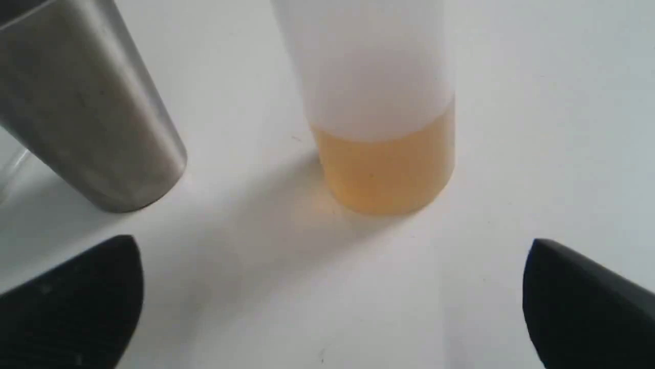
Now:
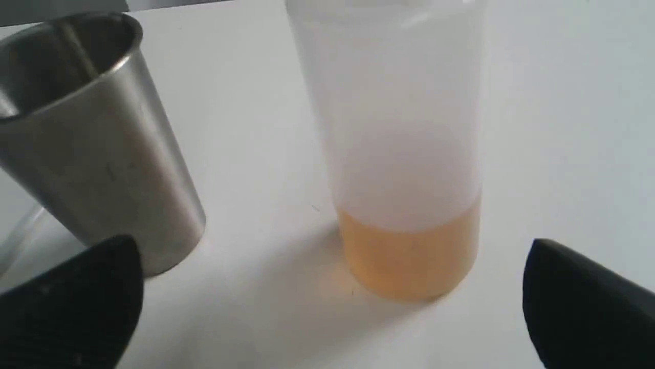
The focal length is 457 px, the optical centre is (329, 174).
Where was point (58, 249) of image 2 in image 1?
[42, 192]
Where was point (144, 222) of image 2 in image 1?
[122, 154]
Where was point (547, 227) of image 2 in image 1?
[526, 139]
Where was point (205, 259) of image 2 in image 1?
[189, 191]
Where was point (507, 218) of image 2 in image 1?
[486, 134]
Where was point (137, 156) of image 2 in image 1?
[106, 82]
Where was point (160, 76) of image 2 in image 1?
[134, 20]
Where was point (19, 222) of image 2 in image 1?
[3, 169]
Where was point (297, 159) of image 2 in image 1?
[276, 92]
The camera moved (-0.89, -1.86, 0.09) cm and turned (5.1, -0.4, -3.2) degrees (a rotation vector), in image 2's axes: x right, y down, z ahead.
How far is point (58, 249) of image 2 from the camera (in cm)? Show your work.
Same point in image 1: (42, 192)
Lens distortion: small
Without the rotation = (42, 192) rotated by (-5.1, 0.4, 3.2) degrees = (43, 217)
Parallax in y = 217 − 249 = -32 px
Pixels from centre = 217 − 174 = 43 px
Depth = (focal length × move down − pixels from centre × move ahead) ÷ parallax = (457 × (-1.86) − 43 × 0.09) ÷ (-32) = (-850.02 − 3.87) ÷ (-32) = -853.89 ÷ (-32) = 26.7 cm
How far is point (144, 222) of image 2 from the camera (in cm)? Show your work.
Same point in image 1: (122, 154)
Lens distortion: small
Without the rotation = (122, 154) rotated by (-5.1, 0.4, 3.2) degrees = (126, 183)
Parallax in y = 183 − 222 = -39 px
Pixels from centre = 183 − 174 = 9 px
Depth = (focal length × move down − pixels from centre × move ahead) ÷ parallax = (457 × (-1.86) − 9 × 0.09) ÷ (-39) = (-850.02 − 0.81) ÷ (-39) = -850.83 ÷ (-39) = 21.8 cm
